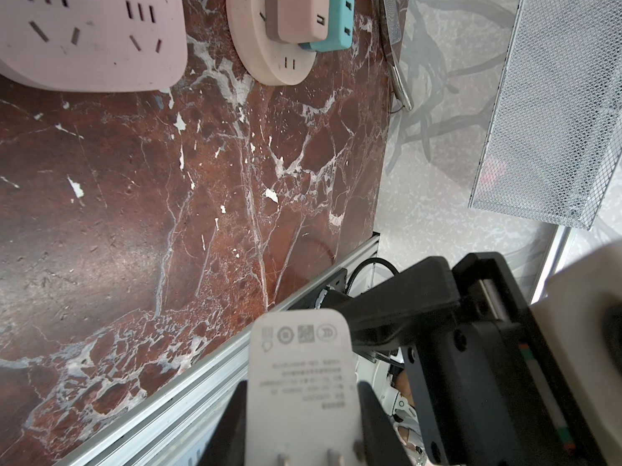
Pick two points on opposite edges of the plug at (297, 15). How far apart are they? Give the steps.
Physical span: about 5.0 cm
Endpoints: (266, 15), (328, 15)
Apparent span = 328 - 266 = 62 px
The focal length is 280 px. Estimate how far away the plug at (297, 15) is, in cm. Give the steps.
Depth = focal length * physical span / apparent span = 280 * 5.0 / 62 = 22.6 cm
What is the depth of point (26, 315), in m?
0.167
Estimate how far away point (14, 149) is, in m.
0.147
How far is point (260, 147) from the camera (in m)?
0.301
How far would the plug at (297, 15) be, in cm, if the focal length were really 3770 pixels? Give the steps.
Depth = focal length * physical span / apparent span = 3770 * 5.0 / 62 = 304.0 cm
